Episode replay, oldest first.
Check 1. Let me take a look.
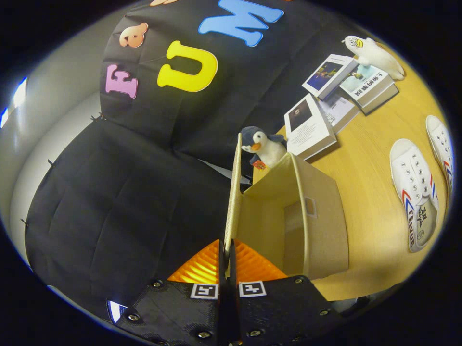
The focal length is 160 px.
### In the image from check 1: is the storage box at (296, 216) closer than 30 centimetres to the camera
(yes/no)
no

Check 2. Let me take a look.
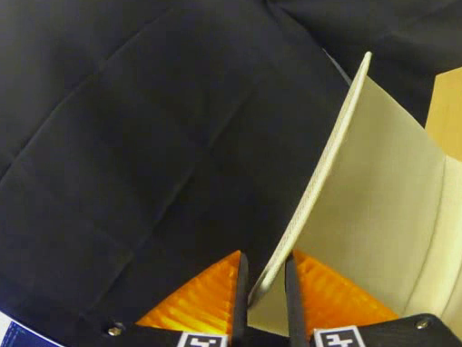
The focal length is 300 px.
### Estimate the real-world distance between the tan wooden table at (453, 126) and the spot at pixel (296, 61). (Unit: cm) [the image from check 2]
51.2 centimetres

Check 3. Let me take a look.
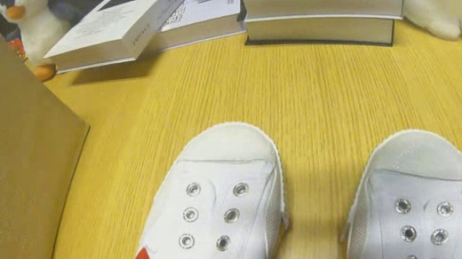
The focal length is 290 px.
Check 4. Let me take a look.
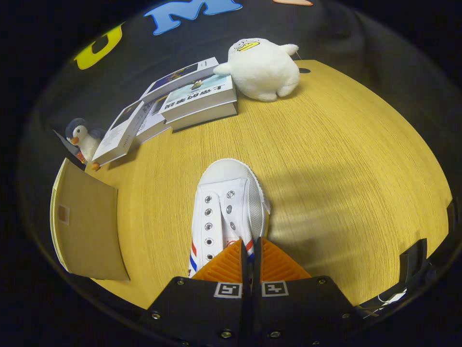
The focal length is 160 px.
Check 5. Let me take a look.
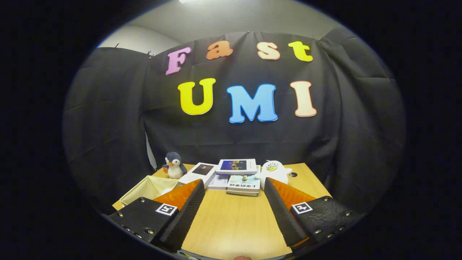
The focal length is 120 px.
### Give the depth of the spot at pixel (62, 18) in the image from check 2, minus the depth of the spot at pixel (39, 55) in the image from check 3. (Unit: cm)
10.4 centimetres

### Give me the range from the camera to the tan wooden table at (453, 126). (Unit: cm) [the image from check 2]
51.9 centimetres

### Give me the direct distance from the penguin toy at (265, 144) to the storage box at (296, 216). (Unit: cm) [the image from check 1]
29.5 centimetres

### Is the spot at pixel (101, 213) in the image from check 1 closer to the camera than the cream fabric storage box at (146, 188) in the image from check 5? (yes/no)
no

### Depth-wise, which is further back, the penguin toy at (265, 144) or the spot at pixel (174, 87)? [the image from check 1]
the spot at pixel (174, 87)

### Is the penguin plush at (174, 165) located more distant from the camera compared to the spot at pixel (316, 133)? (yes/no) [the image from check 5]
no

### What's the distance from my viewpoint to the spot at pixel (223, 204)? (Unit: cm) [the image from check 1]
105.5 centimetres

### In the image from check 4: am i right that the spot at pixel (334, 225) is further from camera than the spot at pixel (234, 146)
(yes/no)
no

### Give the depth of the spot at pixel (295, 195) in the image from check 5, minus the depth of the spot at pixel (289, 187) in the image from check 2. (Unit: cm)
-74.7 centimetres

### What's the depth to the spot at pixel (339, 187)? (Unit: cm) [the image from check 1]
32.8 centimetres

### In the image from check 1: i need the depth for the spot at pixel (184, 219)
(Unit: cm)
86.3 centimetres

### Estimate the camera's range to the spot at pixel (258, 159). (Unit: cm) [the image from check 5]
93.4 centimetres

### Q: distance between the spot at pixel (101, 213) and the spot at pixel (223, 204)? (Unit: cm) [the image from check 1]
77.8 centimetres

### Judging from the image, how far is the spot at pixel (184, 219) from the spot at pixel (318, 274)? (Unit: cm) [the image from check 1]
82.7 centimetres

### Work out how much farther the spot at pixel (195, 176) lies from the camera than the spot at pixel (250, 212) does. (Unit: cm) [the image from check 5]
22.8 centimetres

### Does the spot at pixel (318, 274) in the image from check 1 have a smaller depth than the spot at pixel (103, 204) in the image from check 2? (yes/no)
yes

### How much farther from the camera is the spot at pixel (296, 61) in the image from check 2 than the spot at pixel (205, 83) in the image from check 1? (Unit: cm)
15.1 centimetres

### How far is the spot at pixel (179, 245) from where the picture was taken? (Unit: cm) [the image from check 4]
21.7 centimetres

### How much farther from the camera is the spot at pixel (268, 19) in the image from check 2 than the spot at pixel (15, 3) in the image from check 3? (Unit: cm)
43.2 centimetres

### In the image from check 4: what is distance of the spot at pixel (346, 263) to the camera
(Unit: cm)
12.8 centimetres

